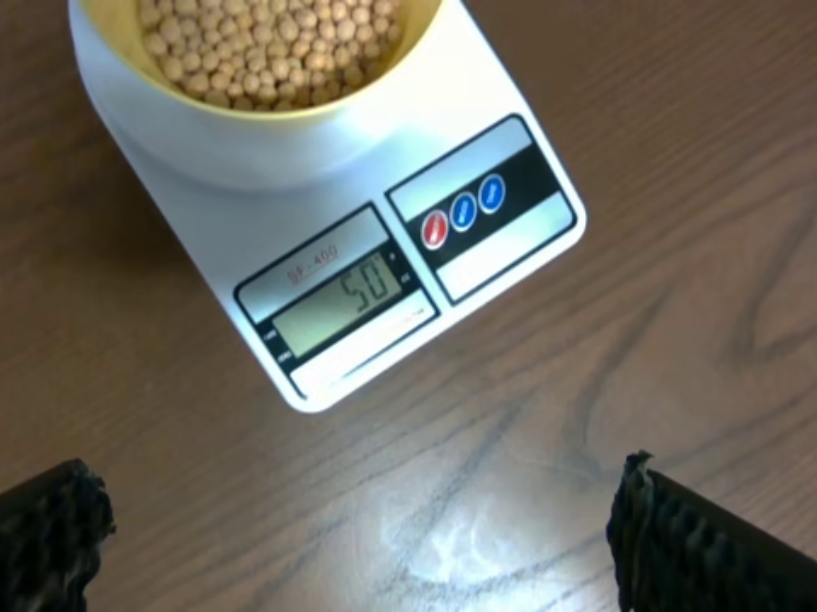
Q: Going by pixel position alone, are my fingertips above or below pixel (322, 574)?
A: above
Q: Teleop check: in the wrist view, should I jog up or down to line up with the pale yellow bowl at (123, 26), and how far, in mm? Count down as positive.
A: -76
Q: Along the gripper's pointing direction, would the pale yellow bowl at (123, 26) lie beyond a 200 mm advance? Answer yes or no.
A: no
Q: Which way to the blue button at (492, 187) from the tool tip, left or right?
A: right
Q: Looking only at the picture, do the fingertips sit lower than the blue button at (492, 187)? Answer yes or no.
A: yes
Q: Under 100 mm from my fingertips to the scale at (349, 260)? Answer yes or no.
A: no
